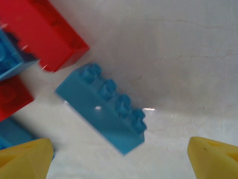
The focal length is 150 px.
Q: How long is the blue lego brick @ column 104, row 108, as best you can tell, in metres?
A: 0.062 m
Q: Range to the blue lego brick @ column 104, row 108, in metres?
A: 0.091 m
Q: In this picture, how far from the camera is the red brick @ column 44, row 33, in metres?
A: 0.080 m
